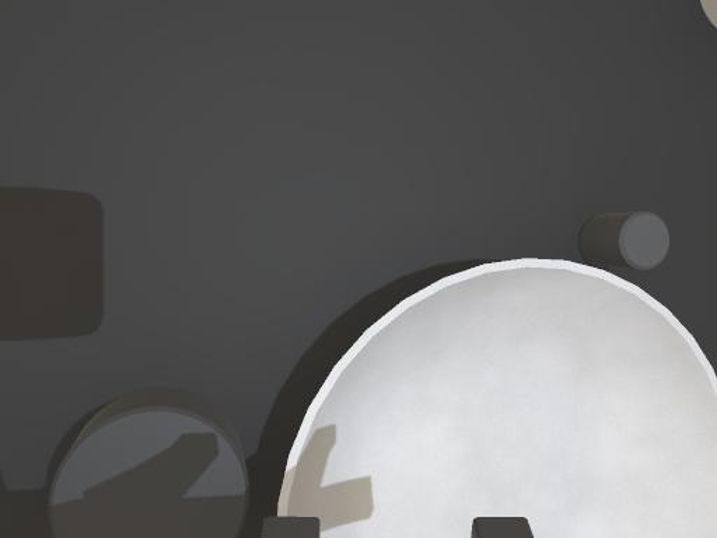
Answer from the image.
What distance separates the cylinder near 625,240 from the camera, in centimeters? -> Around 22.7 centimetres.
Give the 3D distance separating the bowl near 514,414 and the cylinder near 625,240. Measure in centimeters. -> Around 7.9 centimetres.
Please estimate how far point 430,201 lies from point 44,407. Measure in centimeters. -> Around 15.4 centimetres.
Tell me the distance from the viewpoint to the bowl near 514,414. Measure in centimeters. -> Around 24.4 centimetres.
